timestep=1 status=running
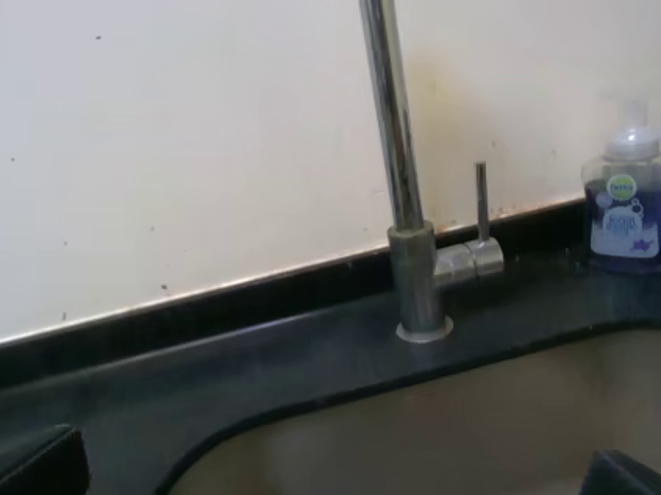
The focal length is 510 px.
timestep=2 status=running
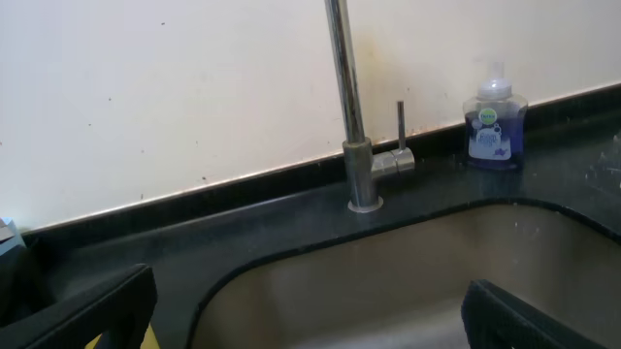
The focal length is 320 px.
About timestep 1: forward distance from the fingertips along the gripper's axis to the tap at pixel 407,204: 323 mm
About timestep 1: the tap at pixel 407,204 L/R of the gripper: Right
